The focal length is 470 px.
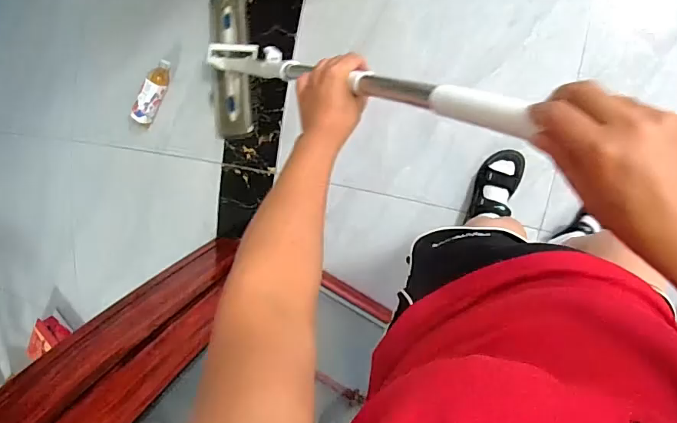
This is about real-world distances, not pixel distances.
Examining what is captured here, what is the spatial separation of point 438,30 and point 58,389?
3.905 feet

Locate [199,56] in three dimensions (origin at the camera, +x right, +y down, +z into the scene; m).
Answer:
(-0.432, -0.473, 1.345)

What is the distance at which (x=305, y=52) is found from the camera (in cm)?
127.4

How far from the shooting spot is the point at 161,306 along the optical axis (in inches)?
39.90

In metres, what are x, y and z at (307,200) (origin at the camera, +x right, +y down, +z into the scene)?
(-0.029, -0.011, 0.449)

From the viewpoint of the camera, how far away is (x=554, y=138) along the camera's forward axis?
25.8 centimetres

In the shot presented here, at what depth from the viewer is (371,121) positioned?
1289mm

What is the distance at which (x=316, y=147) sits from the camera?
0.483m

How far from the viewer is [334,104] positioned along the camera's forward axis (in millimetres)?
517

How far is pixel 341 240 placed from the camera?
53.49 inches

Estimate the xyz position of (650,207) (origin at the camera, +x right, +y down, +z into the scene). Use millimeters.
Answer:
(160, -6, 206)

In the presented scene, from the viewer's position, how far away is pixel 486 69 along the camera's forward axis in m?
1.154

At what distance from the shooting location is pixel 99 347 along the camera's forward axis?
0.850 meters
